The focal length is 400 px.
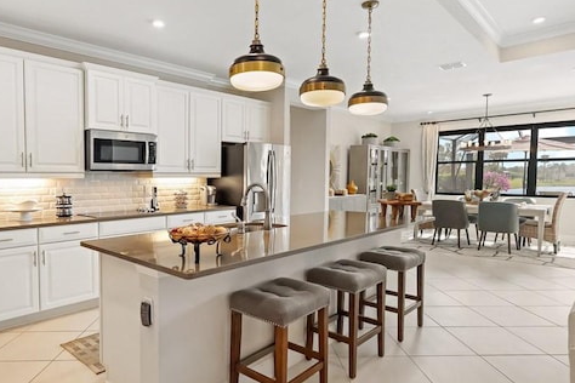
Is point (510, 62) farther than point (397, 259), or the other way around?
point (510, 62)

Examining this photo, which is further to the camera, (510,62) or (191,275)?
(510,62)

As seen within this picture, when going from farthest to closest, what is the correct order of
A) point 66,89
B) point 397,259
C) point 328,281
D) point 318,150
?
point 318,150 → point 66,89 → point 397,259 → point 328,281

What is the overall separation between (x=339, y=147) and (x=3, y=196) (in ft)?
21.0

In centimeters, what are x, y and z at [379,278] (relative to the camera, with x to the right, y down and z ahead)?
(63, 61, 277)

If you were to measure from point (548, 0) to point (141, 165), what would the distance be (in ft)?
13.9

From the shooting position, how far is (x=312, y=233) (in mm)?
2746

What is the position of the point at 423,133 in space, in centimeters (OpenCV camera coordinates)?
(322, -135, 985)

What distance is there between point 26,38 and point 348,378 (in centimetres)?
413

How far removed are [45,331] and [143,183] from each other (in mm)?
2125

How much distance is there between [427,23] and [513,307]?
2893 mm

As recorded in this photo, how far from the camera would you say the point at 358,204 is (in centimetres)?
801

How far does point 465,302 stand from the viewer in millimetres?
4210

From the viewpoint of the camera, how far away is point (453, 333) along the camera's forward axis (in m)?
3.35

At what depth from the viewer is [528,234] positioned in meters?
7.06

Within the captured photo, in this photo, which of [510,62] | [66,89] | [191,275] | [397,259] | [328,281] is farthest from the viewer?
[510,62]

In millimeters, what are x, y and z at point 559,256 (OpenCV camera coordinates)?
(4346, 1062, 6693)

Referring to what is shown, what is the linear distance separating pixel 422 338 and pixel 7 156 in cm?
383

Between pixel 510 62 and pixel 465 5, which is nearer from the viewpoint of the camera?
pixel 465 5

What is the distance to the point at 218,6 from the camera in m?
3.35

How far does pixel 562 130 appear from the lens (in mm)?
8285

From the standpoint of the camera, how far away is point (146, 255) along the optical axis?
6.27 ft

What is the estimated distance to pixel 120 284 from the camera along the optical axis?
211cm
